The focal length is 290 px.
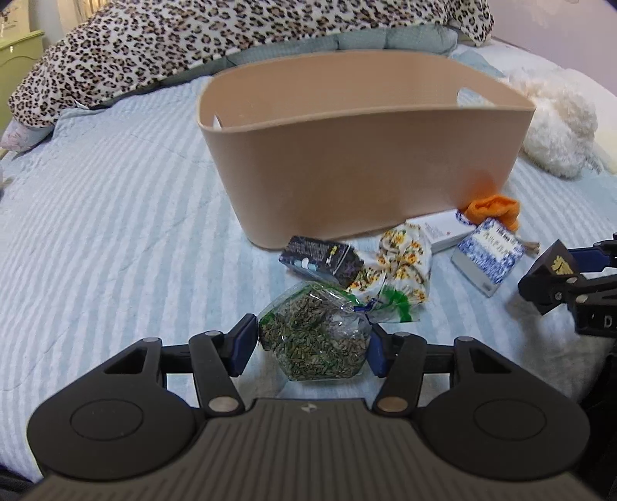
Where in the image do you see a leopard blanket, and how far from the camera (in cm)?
[193, 39], 52.6 cm

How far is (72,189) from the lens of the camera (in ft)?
1.062

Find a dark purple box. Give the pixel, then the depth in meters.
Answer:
[320, 260], 0.184 meters

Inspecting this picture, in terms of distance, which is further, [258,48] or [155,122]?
[258,48]

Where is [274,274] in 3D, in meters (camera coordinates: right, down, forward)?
(-0.027, 0.018, 0.217)

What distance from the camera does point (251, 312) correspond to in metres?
0.196

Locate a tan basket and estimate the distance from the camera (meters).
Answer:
(347, 174), 0.180 meters

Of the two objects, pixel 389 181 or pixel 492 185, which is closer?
pixel 389 181

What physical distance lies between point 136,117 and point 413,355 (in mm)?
663

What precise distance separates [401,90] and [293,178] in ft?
0.844

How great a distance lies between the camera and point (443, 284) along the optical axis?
20.3 cm

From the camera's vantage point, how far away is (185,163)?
33.2 cm

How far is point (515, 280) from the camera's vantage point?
201 mm

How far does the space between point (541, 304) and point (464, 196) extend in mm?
117

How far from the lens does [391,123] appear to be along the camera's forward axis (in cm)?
15.4

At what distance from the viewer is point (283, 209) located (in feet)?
0.641

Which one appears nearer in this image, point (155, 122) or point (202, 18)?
point (155, 122)

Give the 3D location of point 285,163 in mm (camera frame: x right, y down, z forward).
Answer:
(-14, -52, 165)

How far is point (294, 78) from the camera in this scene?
0.957 ft

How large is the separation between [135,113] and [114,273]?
0.498m
